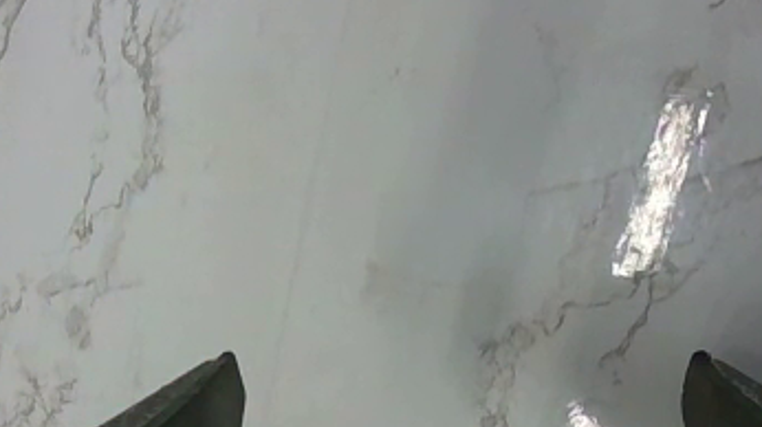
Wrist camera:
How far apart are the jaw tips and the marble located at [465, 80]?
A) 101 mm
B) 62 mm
B) 62 mm
